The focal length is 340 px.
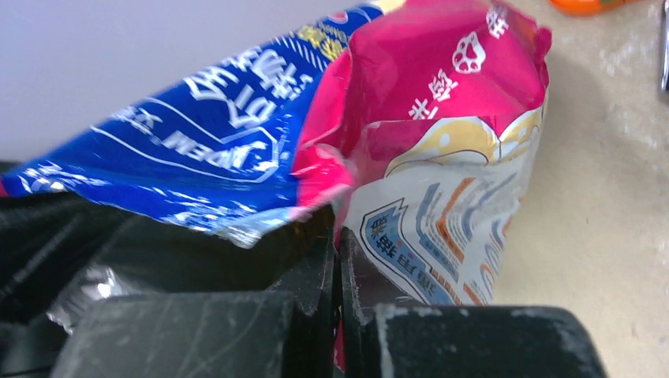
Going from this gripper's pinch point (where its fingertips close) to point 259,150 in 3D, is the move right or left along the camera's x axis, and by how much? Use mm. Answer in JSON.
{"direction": "left", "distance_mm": 27}

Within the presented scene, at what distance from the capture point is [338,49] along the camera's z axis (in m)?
0.15

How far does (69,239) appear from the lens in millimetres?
138

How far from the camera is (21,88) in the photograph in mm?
400

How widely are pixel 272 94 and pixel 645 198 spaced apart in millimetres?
351

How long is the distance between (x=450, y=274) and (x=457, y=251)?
14mm

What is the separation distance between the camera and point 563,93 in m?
0.35

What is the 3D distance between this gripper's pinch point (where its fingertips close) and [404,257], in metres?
0.03

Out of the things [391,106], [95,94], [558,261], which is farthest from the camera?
[95,94]

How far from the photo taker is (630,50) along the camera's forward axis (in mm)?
316

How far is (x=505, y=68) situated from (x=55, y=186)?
208 mm

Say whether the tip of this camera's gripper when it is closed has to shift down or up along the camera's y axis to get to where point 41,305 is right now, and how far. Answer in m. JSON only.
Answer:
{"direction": "down", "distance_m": 0.021}

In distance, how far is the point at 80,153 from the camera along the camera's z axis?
0.12 metres

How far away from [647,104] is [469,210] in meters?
0.26

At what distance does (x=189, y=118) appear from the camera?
0.12 m

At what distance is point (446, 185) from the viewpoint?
169 millimetres

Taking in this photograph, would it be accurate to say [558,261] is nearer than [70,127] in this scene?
Yes

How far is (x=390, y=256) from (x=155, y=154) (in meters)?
0.10

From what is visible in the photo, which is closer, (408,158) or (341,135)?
(341,135)

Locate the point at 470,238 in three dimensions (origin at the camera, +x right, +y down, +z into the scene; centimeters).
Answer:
(7.2, 2.5, 19.1)

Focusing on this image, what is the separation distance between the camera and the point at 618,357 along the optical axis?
31.6 cm

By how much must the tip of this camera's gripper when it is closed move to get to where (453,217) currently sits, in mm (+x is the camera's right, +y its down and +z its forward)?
(60, -14, 30)

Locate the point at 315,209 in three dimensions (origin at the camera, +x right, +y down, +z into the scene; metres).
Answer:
(-0.009, 0.005, 0.117)

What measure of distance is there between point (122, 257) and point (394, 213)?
125mm

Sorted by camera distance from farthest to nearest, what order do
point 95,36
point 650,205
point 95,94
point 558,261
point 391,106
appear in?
1. point 95,94
2. point 95,36
3. point 558,261
4. point 650,205
5. point 391,106

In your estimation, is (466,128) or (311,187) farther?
(466,128)

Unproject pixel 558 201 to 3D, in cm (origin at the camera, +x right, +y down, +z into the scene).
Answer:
(22.6, 0.8, 35.3)
